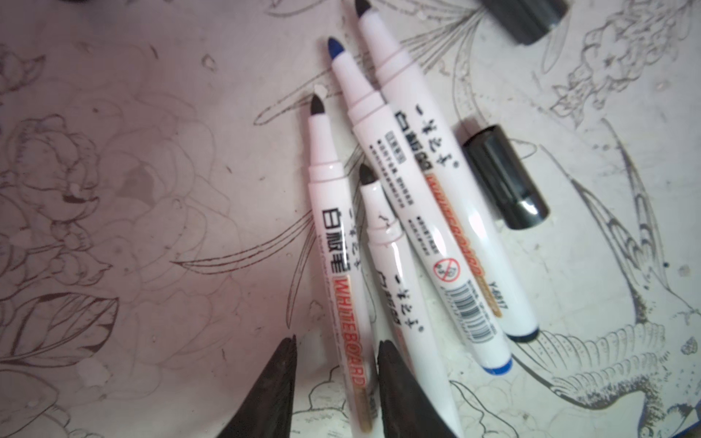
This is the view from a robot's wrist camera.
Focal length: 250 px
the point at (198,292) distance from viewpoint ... 92 mm
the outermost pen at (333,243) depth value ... 83 mm
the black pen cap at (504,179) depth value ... 84 mm
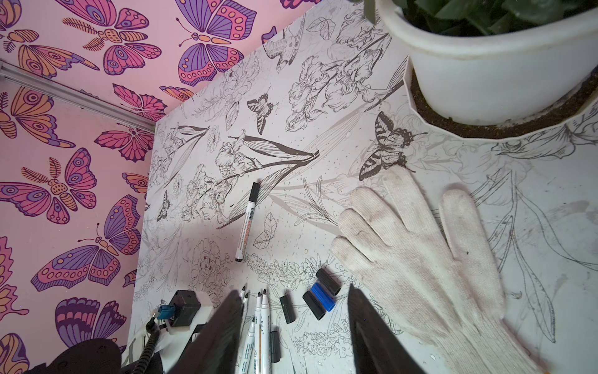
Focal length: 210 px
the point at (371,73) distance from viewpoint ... 304 mm
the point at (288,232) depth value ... 339 mm
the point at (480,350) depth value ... 190 mm
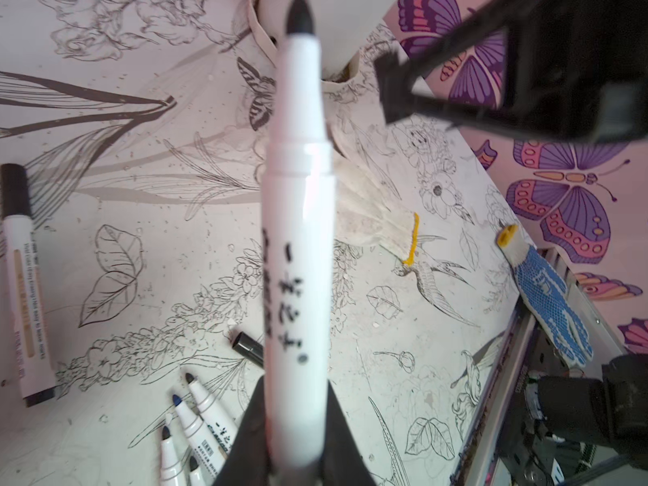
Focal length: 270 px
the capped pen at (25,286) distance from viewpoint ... 139 mm
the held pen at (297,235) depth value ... 46 mm
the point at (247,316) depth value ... 217 mm
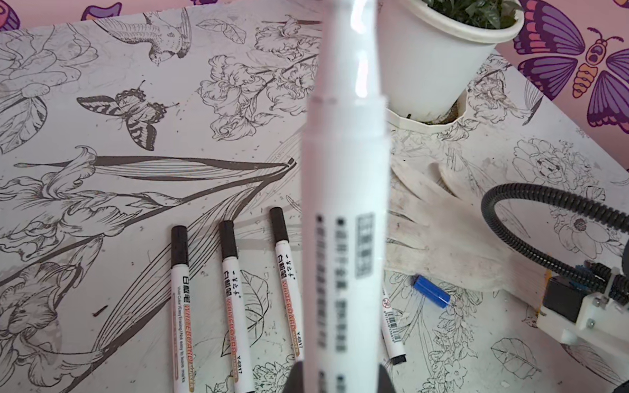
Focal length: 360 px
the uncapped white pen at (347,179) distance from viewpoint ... 48 mm
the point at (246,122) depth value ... 407 mm
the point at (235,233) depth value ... 338 mm
